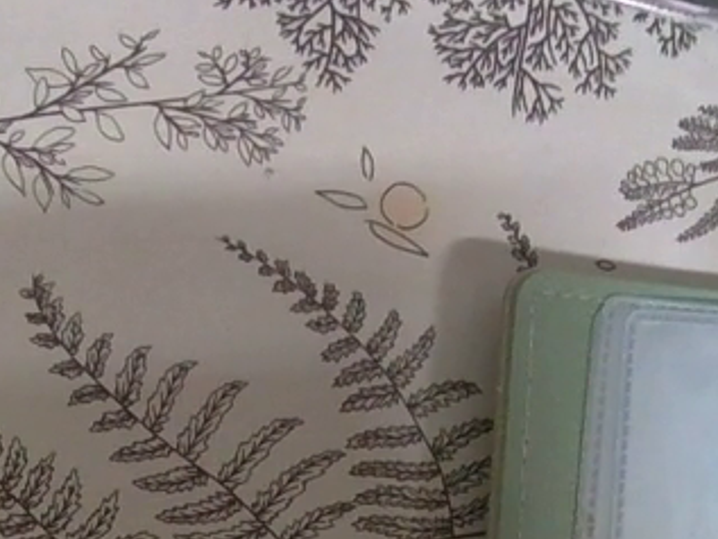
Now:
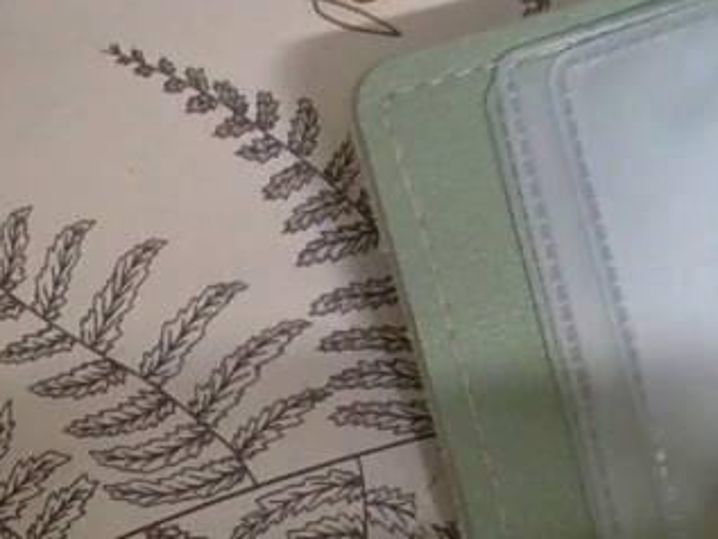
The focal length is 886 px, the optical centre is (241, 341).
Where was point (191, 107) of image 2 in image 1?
[276, 288]
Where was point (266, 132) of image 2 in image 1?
[328, 312]
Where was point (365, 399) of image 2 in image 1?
[379, 513]
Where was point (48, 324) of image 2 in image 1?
[153, 435]
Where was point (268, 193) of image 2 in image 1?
[325, 356]
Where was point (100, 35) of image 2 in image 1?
[216, 227]
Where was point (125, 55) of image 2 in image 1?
[233, 244]
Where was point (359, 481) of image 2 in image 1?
out of view
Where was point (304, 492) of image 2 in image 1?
out of view
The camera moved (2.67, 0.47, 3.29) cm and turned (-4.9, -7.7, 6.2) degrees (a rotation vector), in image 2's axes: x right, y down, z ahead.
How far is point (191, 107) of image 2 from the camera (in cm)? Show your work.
Match in image 1: (276, 288)
Lens distortion: small
Without the rotation = (276, 288) rotated by (4.9, 7.7, -6.2) degrees = (387, 200)
Shift in x = 387 - 191 = 196 px
Pixels from centre = 387 - 241 = 146 px
Depth = (focal length * move right - pixels from centre * move ahead) / shift = (886 * 2.67 - 146 * 3.29) / 196 = (2365.62 - 480.34) / 196 = 1885.28 / 196 = 9.6 cm
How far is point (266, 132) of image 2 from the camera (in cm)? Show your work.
Match in image 1: (328, 312)
Lens distortion: small
Without the rotation = (328, 312) rotated by (4.9, 7.7, -6.2) degrees = (443, 218)
Shift in x = 443 - 266 = 177 px
Pixels from centre = 443 - 241 = 202 px
Depth = (focal length * move right - pixels from centre * move ahead) / shift = (886 * 2.67 - 202 * 3.29) / 177 = (2365.62 - 664.58) / 177 = 1701.04 / 177 = 9.6 cm
